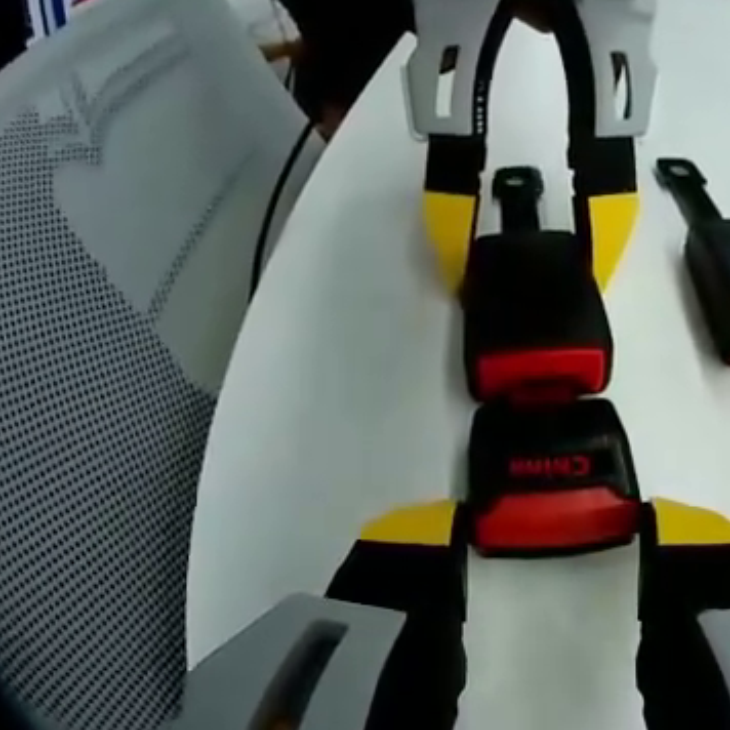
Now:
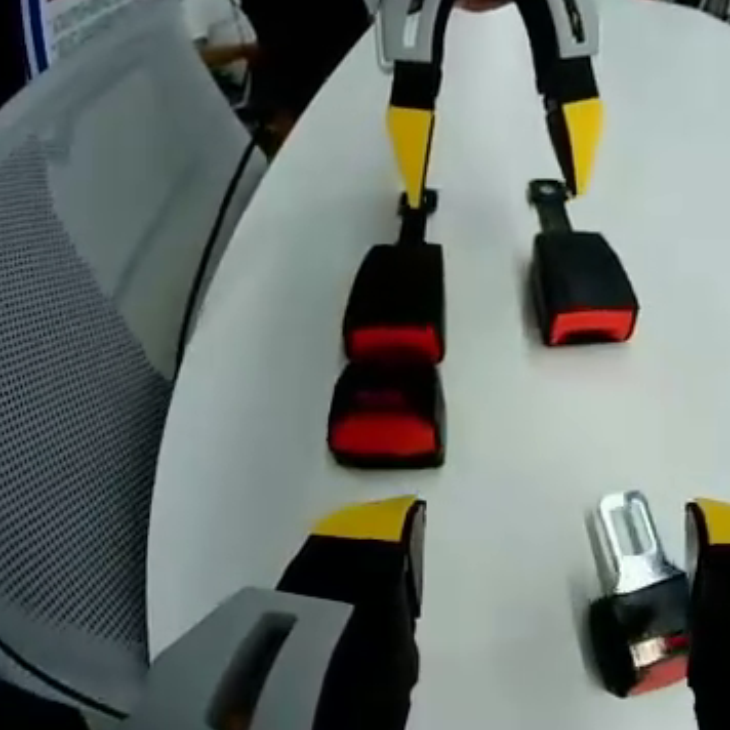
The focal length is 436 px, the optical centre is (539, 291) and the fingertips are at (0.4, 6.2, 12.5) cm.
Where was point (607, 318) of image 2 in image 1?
out of view
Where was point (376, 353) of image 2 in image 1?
[517, 389]
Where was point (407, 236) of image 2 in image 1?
[511, 223]
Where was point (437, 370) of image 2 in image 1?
[612, 409]
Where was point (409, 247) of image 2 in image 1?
[522, 237]
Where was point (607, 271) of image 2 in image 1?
out of view
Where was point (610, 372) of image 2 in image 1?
out of view
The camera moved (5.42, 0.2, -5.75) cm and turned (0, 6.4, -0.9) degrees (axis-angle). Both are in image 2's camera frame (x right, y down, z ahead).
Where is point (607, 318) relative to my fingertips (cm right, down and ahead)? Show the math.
Match in image 1: out of view, so can't triangulate
Depth by eye ≈ 22.4 cm
Right of the camera = (x - centre x) × depth / focal length = (607 - 539) × 22.4 / 436 = 3.5 cm
Down from the camera = (y - centre y) × depth / focal length = (318 - 291) × 22.4 / 436 = 1.4 cm
From the fingertips = (right, down, depth) - fingertips = (3.5, 1.4, 22.4) - (0.4, 6.2, 12.5) = (3.1, -4.8, 9.9) cm
Between the fingers? no
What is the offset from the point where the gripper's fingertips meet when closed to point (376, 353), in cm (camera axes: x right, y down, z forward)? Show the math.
Match in image 1: (517, 389)
Lens distortion: too large to triangulate
Depth by eye ≈ 19.2 cm
Right of the camera ≈ -7.6 cm
Down from the camera ≈ 2.9 cm
From the fingertips = (right, down, depth) - fingertips = (-7.6, 2.9, 19.2) - (0.4, 6.2, 12.5) = (-8.0, -3.3, 6.7) cm
Between the fingers? no
